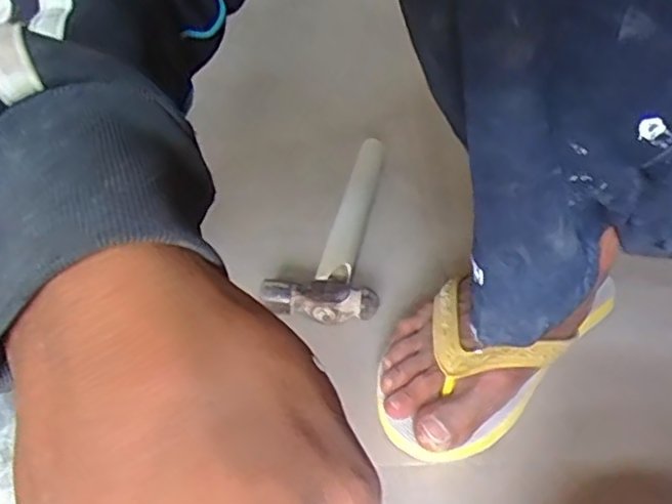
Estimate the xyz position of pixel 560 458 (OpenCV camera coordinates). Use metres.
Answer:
(0.143, 0.131, 0.417)

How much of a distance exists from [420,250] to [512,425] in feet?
0.640

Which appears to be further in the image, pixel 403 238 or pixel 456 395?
pixel 403 238

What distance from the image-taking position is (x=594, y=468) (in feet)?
1.353

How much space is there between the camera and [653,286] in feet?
1.715

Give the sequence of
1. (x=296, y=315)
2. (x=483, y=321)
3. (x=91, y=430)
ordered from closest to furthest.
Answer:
(x=91, y=430) < (x=483, y=321) < (x=296, y=315)

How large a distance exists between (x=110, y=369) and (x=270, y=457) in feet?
0.113

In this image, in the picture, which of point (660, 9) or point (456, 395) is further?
point (456, 395)

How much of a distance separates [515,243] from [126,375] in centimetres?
21.1

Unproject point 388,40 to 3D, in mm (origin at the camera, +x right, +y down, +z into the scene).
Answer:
(77, -308, 955)

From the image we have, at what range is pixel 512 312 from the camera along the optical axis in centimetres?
33.2

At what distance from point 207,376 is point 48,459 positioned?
3.5 cm

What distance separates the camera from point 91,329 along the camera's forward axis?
0.126 meters

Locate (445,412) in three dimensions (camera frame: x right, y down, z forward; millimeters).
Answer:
(67, 98, 400)

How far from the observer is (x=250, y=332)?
131mm

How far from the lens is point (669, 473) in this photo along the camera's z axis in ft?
1.358

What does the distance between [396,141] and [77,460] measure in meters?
0.633

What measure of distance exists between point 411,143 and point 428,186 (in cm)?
8.2

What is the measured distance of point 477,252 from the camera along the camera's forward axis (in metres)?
0.304

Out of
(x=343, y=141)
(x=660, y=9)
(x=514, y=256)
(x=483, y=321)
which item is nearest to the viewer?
(x=660, y=9)

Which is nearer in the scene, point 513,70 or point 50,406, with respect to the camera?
point 50,406

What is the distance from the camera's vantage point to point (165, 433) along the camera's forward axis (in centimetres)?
11.5

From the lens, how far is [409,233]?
23.68 inches
